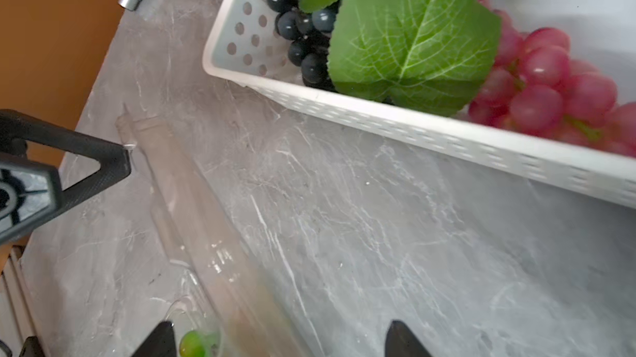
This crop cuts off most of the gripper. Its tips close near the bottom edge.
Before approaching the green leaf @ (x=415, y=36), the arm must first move 6.2cm to the right and 5.7cm up.
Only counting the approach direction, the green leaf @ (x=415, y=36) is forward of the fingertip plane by 10.3cm.
